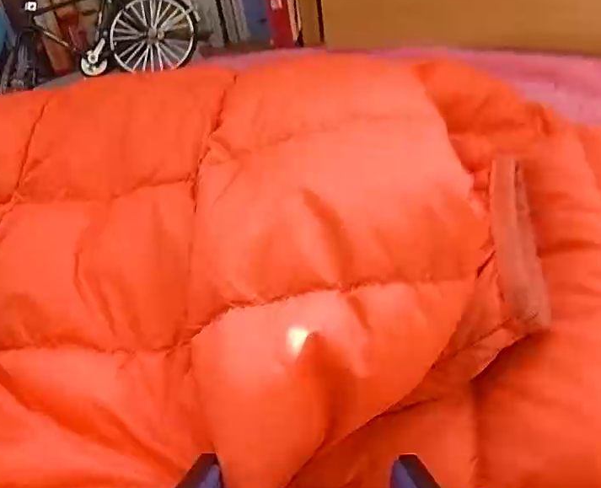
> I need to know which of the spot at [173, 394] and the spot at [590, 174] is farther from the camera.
The spot at [590, 174]
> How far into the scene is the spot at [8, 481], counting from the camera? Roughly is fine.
164 millimeters
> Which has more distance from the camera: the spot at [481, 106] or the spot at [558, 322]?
The spot at [481, 106]
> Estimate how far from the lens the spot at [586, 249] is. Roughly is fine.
204 millimeters
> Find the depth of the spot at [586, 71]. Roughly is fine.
378 millimeters
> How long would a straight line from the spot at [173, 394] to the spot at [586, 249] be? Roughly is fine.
145 millimeters
